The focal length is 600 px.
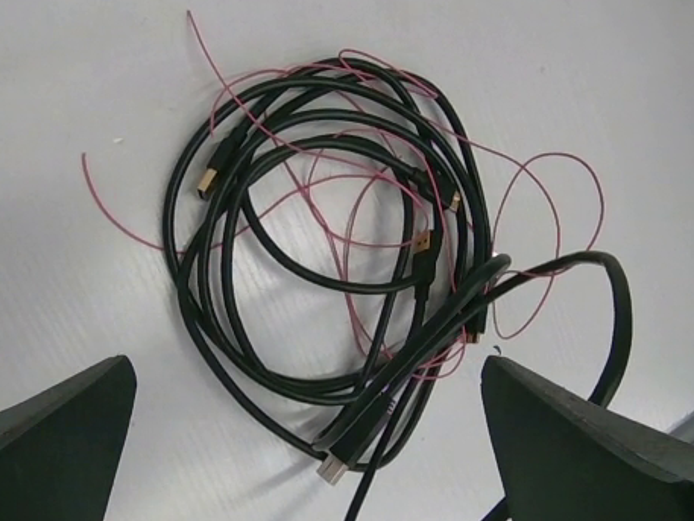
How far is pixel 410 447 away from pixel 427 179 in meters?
0.151

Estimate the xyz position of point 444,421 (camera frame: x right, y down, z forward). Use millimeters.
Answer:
(55, 95, 343)

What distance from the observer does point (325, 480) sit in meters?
0.312

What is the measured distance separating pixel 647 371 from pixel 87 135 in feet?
1.246

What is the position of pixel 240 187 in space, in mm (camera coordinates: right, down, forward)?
(-53, -34, 284)

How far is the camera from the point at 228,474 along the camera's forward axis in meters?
0.290

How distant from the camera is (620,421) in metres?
0.100

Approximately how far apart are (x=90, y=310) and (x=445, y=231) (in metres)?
0.198

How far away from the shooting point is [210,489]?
0.938 ft

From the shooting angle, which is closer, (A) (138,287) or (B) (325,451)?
(A) (138,287)

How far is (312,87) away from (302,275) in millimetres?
99

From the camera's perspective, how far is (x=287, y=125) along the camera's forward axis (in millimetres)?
298

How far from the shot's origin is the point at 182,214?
0.287 metres

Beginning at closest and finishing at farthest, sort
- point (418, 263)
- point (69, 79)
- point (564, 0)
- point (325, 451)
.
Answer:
point (69, 79) → point (325, 451) → point (418, 263) → point (564, 0)

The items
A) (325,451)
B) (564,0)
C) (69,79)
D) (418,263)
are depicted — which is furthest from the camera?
(564,0)

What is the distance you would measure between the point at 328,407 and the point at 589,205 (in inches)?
8.50

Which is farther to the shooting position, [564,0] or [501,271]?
[564,0]

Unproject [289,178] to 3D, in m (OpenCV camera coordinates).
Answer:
(-0.033, -0.042, 0.310)

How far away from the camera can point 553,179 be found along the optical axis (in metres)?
0.381

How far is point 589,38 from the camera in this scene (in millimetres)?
397

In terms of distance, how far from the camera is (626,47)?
409mm

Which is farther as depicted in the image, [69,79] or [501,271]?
[501,271]

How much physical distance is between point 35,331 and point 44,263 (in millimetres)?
32
